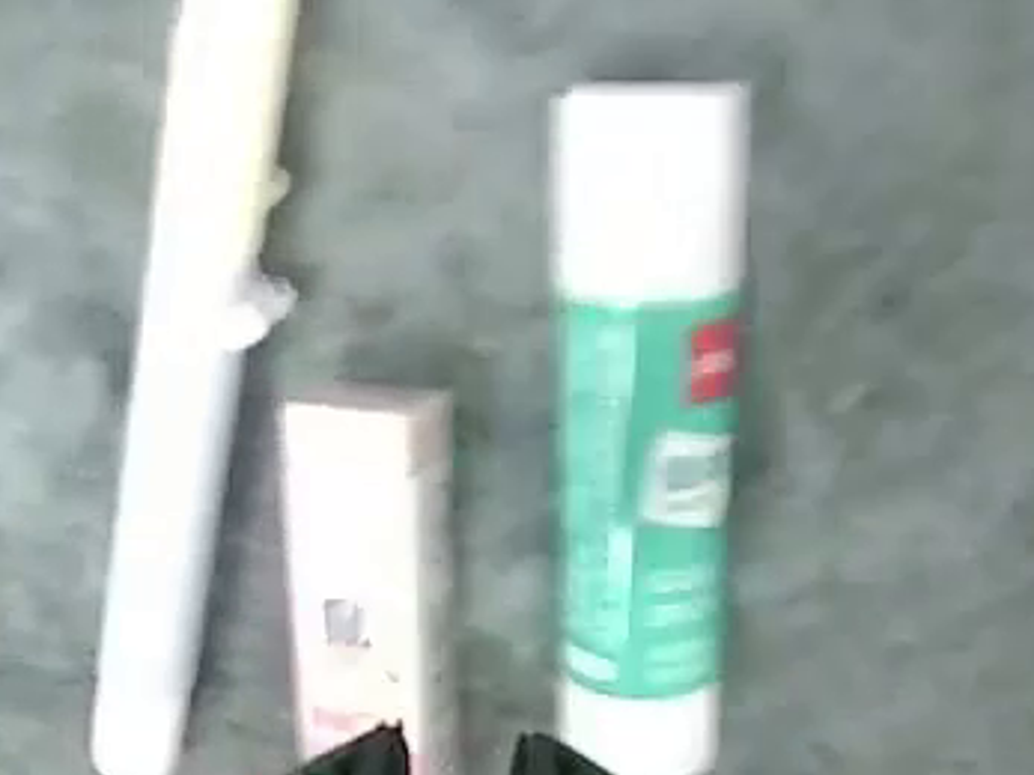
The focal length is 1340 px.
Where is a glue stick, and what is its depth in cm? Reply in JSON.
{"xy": [651, 430], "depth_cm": 15.0}
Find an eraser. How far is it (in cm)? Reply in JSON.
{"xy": [368, 579], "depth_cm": 15.9}
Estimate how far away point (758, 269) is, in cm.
16.4
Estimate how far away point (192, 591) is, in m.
0.171
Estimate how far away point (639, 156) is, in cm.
14.1
